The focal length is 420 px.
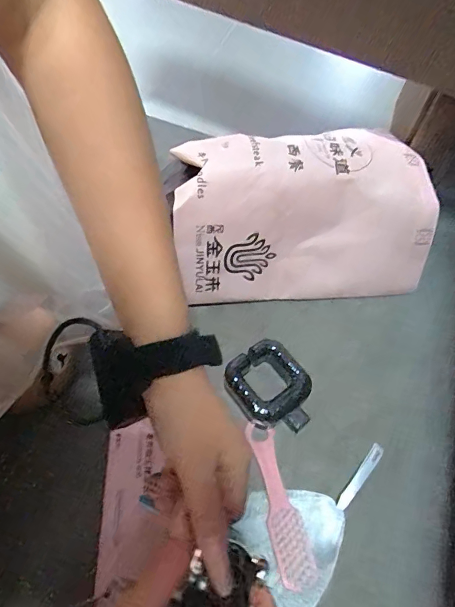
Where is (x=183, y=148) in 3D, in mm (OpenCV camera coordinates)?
(-52, -185, 490)

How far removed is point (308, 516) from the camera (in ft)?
1.319

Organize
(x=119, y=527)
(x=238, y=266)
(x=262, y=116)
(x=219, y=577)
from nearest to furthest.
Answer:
(x=219, y=577)
(x=119, y=527)
(x=238, y=266)
(x=262, y=116)

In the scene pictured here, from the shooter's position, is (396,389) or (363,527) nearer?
(363,527)

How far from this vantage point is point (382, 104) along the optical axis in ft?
1.882

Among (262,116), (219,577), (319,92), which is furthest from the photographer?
(262,116)

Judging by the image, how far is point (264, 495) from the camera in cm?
41.3

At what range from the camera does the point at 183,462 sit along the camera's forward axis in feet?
0.845

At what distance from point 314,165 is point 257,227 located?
3.70 inches

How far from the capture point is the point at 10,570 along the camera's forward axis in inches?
13.78

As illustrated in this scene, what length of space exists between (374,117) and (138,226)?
0.524 metres

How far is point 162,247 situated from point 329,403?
0.967ft

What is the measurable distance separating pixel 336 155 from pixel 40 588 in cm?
50.0

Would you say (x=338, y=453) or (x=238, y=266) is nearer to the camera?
(x=338, y=453)

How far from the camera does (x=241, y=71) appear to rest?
27.02 inches

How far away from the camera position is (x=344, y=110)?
63.0 centimetres

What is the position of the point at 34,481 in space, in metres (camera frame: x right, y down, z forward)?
(-0.171, 0.158, 0.383)

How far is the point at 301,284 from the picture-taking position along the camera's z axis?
1.694ft

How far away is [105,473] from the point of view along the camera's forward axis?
1.316ft

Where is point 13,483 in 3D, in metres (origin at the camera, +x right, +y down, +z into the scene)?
(-0.185, 0.156, 0.373)

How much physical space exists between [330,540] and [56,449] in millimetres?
265

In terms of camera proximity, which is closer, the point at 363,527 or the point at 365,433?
the point at 363,527
